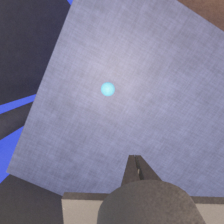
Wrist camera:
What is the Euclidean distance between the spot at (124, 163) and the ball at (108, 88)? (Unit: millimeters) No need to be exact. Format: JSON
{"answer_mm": 270}
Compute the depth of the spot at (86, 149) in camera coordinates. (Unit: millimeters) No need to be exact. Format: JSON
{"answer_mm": 501}
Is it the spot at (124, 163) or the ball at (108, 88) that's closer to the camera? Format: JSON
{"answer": "ball at (108, 88)"}
